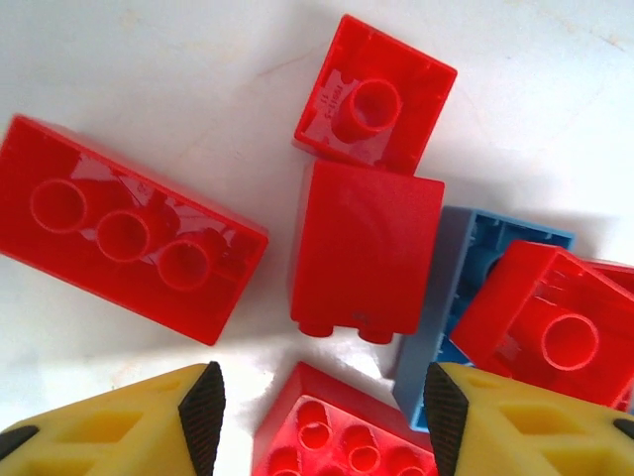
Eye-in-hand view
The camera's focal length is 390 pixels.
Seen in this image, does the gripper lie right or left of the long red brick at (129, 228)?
Right.
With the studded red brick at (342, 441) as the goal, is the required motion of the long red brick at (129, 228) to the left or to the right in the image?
Right.
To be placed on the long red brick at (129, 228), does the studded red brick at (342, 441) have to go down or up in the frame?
Up.
